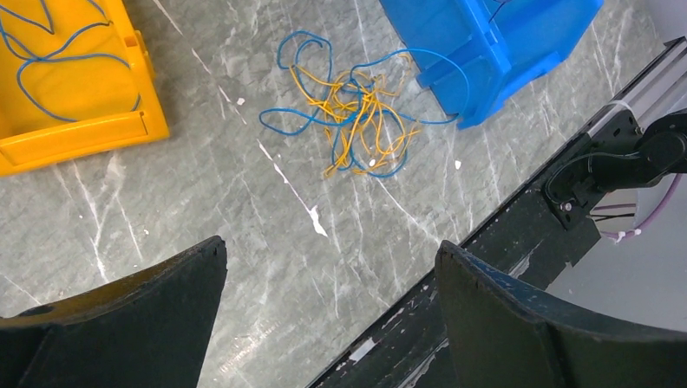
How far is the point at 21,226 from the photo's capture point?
289mm

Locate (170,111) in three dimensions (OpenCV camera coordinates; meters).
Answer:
(-0.152, -0.073, 0.330)

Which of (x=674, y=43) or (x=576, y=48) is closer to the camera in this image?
(x=576, y=48)

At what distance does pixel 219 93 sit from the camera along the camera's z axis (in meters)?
0.34

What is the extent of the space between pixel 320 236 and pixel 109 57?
0.24 meters

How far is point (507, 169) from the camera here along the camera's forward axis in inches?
17.83

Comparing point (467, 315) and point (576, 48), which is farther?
point (576, 48)

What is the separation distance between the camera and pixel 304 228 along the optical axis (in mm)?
365

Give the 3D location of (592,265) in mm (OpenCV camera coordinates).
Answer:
(329, 95, 487)

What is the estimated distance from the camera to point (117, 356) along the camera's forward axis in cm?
7.7

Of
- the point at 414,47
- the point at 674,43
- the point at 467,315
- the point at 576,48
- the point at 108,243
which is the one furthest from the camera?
the point at 674,43

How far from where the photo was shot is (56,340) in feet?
0.20

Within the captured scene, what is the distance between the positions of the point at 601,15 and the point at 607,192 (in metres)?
0.25

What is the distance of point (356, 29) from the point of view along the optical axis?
15.50 inches

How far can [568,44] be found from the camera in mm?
400

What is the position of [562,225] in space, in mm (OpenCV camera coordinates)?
(280, 40, 472)

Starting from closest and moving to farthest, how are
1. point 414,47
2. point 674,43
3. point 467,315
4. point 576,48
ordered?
point 467,315
point 414,47
point 576,48
point 674,43

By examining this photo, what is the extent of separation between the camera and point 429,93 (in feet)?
1.38

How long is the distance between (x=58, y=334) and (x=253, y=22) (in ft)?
1.16

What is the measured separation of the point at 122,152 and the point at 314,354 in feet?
0.83

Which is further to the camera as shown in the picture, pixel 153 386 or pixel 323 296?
pixel 323 296

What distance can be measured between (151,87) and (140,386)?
0.23 m

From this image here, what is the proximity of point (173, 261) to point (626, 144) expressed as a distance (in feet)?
1.71
